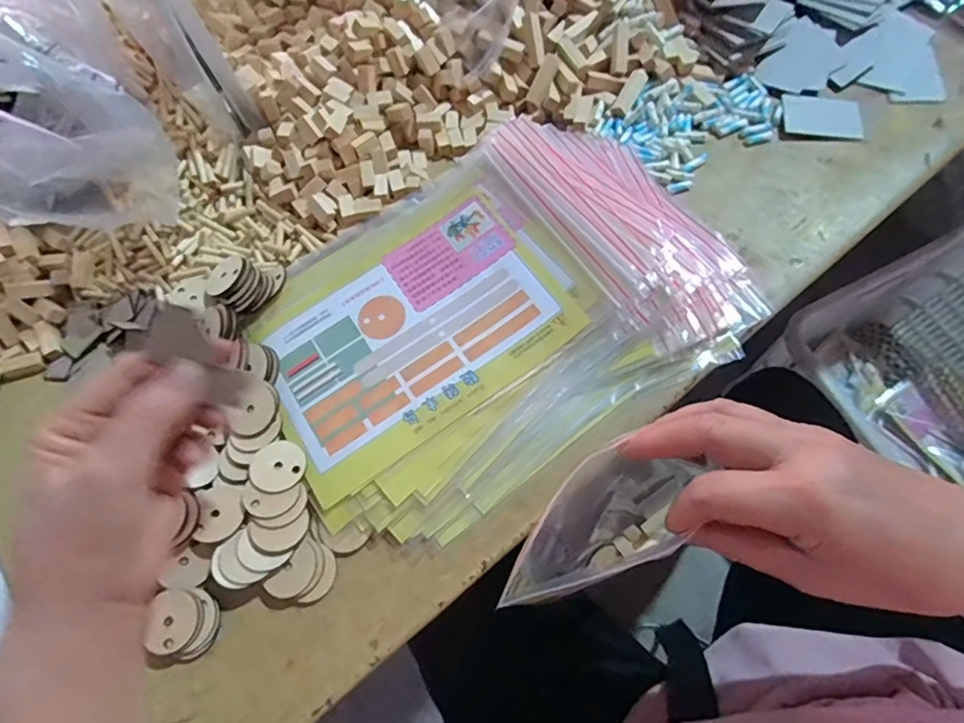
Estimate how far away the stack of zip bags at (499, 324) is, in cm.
36.7
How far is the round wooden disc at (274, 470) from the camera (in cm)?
34.3
